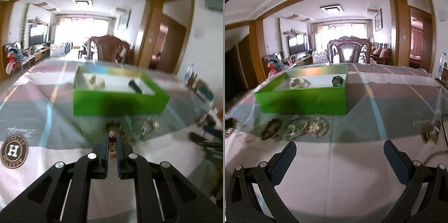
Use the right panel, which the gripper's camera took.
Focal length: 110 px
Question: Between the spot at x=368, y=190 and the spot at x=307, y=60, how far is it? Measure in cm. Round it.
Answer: My estimate is 509cm.

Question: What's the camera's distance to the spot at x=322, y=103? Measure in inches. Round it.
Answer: The camera is 9in from the spot at x=322, y=103.

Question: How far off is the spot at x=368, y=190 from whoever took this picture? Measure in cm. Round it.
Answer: Somewhere near 12cm.

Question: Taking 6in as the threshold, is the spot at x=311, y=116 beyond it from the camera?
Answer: yes

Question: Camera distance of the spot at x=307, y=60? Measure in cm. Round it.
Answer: Roughly 435cm.

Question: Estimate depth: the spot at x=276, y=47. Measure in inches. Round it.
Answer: Looks like 111in.

